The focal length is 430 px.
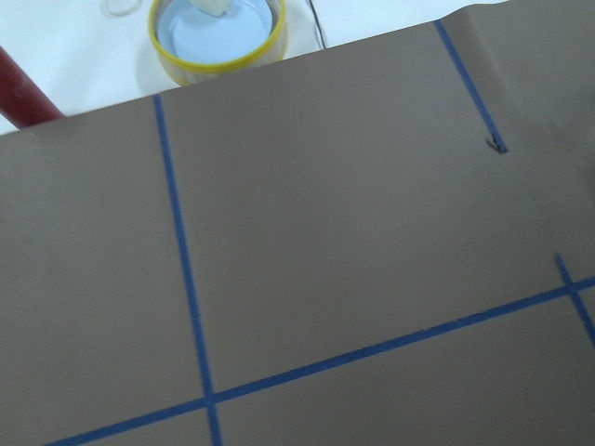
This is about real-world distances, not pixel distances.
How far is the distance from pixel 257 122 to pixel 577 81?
416mm

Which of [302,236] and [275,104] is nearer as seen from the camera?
[302,236]

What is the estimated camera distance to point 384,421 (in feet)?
1.407

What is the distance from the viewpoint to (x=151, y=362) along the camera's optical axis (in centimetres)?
45.6

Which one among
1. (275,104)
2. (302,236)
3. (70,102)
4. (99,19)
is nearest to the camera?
(302,236)

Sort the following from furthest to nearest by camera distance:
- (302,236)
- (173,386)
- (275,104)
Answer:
(275,104) → (302,236) → (173,386)

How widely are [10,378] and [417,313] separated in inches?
17.22

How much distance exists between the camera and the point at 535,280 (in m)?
0.470

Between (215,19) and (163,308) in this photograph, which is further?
(215,19)

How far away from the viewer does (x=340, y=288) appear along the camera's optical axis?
1.558 ft

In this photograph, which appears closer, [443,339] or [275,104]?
[443,339]

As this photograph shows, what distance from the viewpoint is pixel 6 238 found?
509 mm

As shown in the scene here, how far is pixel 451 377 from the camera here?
0.440 m

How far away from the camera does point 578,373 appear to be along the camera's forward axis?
0.437 meters

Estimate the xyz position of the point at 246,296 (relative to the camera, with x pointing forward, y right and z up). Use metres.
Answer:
(0.476, -0.056, -0.078)

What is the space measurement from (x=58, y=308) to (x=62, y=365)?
0.063 metres

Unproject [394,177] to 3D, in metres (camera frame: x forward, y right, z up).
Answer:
(0.518, 0.116, 0.058)

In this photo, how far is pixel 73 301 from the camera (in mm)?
481

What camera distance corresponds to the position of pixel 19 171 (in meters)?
0.539

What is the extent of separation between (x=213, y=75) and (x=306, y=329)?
37.9cm

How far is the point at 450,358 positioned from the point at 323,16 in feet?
1.859

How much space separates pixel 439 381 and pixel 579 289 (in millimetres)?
186

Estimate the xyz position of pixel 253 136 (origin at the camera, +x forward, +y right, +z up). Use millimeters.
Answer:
(544, -56, 113)
